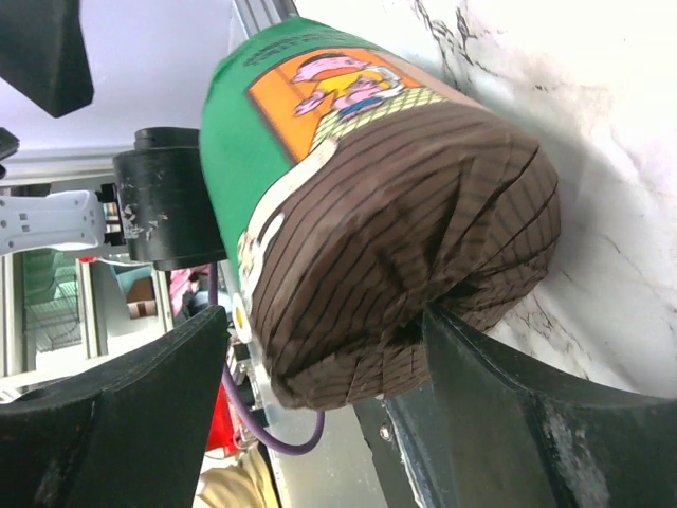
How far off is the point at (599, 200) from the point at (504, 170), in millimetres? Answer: Looks like 48 millimetres.
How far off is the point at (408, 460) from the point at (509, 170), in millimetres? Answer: Looks like 219 millimetres.
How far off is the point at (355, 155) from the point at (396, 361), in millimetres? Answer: Looks like 71 millimetres.
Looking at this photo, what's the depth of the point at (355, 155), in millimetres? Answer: Close to 103 millimetres.
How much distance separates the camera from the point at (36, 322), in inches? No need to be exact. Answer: 70 inches, roughly.
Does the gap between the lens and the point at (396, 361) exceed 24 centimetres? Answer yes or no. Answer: No
